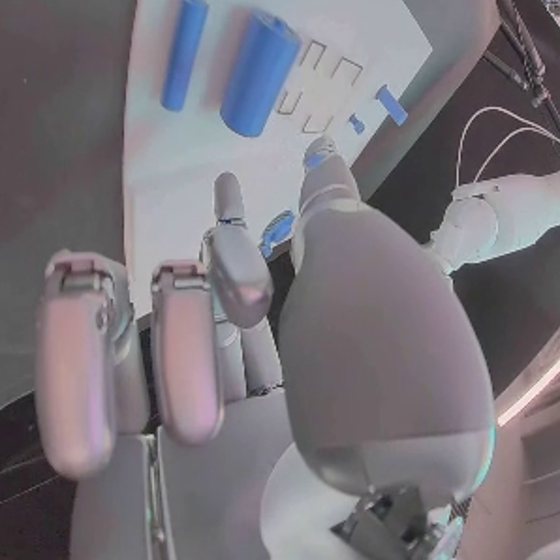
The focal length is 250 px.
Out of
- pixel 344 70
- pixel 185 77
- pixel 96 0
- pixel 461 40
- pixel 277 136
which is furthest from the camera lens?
pixel 461 40

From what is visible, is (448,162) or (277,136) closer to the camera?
(277,136)

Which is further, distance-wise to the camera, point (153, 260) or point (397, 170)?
point (397, 170)

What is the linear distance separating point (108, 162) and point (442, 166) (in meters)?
0.851

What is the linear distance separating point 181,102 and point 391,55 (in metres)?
0.251

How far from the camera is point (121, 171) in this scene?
0.146 m

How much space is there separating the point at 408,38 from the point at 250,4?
22.7 centimetres

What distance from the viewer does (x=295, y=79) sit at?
16.4 centimetres

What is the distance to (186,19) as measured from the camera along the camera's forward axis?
0.280ft

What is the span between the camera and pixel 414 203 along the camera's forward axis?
0.769 m

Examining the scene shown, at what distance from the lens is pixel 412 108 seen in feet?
1.368

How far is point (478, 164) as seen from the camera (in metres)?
0.595

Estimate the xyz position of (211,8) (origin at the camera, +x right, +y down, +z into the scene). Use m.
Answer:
(-0.037, -0.111, 0.097)

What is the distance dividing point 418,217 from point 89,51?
2.964 ft

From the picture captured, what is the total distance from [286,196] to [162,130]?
226 mm

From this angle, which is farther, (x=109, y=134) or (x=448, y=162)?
(x=448, y=162)

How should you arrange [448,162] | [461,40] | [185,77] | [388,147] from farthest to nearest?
[448,162] → [388,147] → [461,40] → [185,77]

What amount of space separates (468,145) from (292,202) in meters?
0.634

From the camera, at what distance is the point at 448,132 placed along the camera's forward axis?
2.008ft

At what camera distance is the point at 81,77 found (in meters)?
0.085

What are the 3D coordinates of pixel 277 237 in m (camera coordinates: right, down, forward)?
(-0.004, -0.055, 0.406)

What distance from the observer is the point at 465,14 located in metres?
0.240

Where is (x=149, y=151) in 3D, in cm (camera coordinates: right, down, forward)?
(-8.8, -6.7, 14.7)
